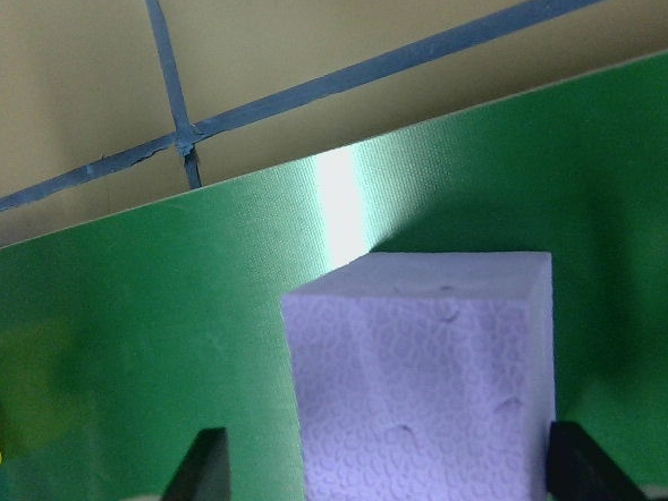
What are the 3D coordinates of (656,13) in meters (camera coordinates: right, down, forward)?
(0.120, -0.089, 0.190)

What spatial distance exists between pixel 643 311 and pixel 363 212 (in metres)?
0.09

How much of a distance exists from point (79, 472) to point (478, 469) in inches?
9.03

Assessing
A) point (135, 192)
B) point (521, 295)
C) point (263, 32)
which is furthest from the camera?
point (135, 192)

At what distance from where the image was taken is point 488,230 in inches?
6.52

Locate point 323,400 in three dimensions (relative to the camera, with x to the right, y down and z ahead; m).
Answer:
(-0.003, 0.039, 0.136)

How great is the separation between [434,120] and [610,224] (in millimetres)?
61

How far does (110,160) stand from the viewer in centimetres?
31.9

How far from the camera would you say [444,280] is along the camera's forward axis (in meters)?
0.13

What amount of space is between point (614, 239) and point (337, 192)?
0.294 feet

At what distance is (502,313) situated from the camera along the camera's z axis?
111 mm

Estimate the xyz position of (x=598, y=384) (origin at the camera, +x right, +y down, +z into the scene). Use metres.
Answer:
(0.081, 0.041, 0.159)

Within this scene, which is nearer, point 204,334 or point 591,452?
point 591,452

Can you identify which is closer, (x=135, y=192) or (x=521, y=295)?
(x=521, y=295)

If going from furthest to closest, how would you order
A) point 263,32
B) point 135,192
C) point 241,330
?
point 135,192, point 263,32, point 241,330

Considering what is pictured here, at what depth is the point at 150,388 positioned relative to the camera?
9.43 inches

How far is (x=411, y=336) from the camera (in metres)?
0.12

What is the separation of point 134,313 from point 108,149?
0.13m

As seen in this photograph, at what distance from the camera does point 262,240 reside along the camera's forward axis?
202mm

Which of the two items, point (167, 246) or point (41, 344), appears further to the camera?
point (41, 344)

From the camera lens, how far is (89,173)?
0.33 m

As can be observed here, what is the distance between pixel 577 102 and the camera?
0.15m

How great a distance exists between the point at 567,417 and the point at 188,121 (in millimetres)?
234
